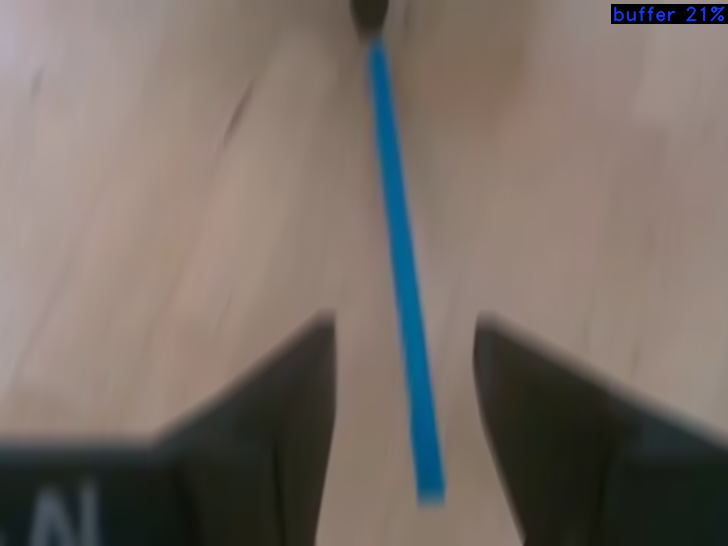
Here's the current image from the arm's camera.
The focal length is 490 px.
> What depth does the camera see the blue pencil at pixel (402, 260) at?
I'd estimate 17.5 centimeters.
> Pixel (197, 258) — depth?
17.8 centimeters.
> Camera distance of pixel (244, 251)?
About 17.8 centimeters from the camera.
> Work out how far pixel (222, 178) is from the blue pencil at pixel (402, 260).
Just about 7.4 centimeters.
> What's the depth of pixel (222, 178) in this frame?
It's 18.4 centimeters away.
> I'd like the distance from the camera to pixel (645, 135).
That's 18.1 centimeters.
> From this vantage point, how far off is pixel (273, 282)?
17.6 centimeters.
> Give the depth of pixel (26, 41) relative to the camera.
Roughly 20.0 centimeters from the viewpoint.
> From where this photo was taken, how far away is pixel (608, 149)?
It's about 18.0 centimeters away.
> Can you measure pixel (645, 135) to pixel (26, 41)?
Roughly 24.7 centimeters.
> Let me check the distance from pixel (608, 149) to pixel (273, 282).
That's roughly 13.0 centimeters.
